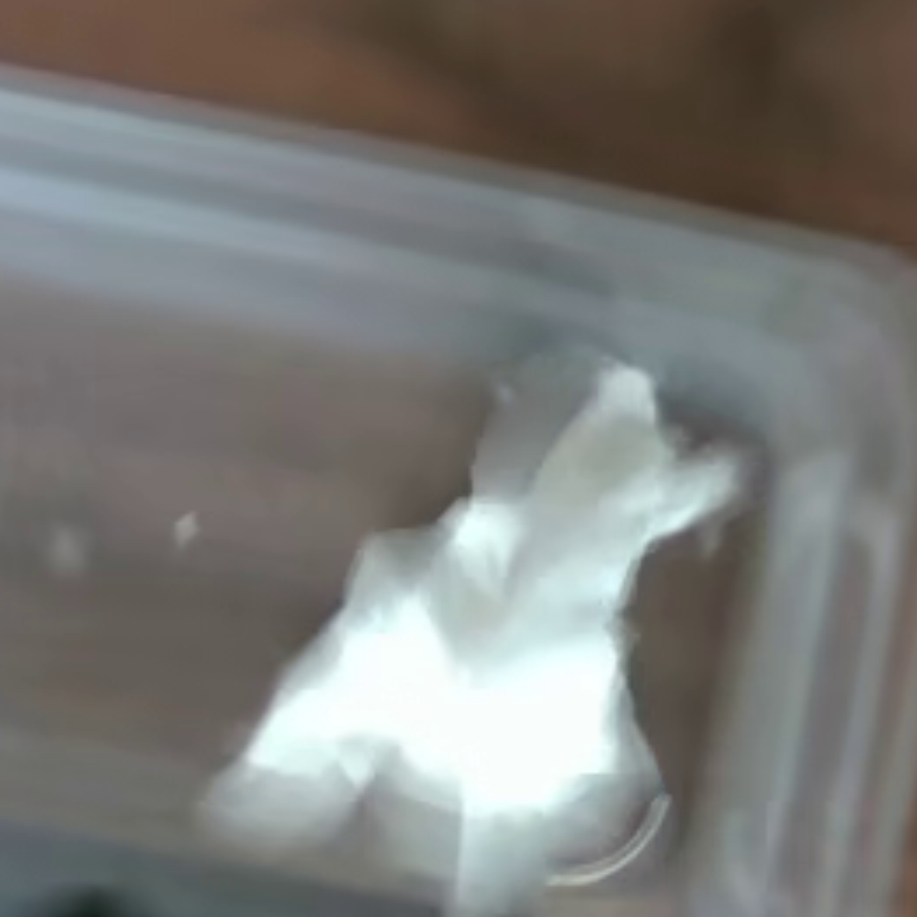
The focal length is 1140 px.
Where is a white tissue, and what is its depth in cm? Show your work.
Position in the image: (453, 715)
Edges: (359, 559), (641, 735)
Span in pixels = sqrt((641 - 359)^2 + (735 - 559)^2) = 332 px
Physical span ≈ 7.3 cm
Distance = focal length * physical span / span in pixels = 1140 * 7.3 / 332 = 25.1 cm
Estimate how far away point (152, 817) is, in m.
0.249
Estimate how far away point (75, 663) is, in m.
0.251
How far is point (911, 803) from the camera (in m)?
0.249
